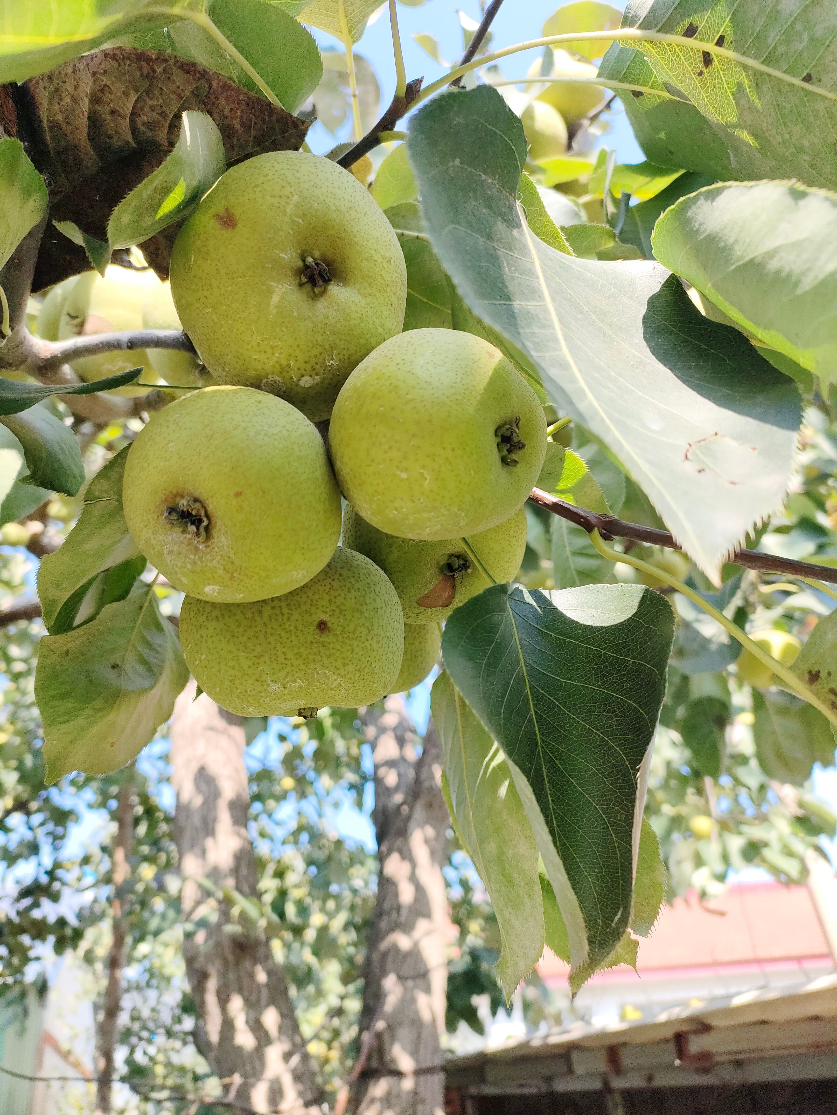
(1) need width of the pear cluster
I need it in mm. Roughly is fine. Say it as you would aloud.
Solution: one hundred eighteen millimetres
(2) For a 150 millimetres opening, is the green pear seen at <289, 277> narrow enough?
Solution: yes
(3) How long is it, the green leaf seen at <610, 337>, in mm? Roughly is fine. Say it as you would aloud.
Solution: one hundred twenty-seven millimetres
